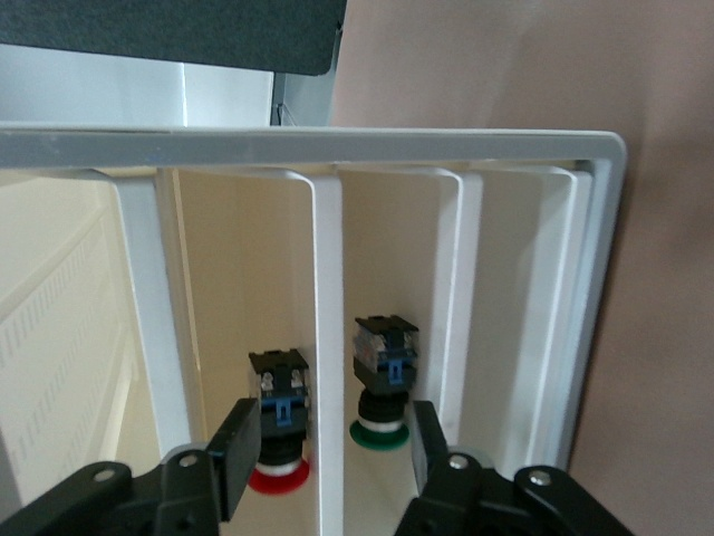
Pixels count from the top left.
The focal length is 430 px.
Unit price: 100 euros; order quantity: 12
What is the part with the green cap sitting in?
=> a compartment of the pale bin
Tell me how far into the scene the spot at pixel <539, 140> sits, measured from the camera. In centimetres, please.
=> 19.0 centimetres
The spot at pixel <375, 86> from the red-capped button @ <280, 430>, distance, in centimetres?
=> 39.1 centimetres
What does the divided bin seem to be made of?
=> plastic
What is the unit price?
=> 100 euros
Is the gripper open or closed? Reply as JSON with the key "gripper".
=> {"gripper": "open"}
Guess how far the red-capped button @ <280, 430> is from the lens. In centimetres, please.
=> 24.0 centimetres
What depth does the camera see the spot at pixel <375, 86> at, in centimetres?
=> 48.6 centimetres
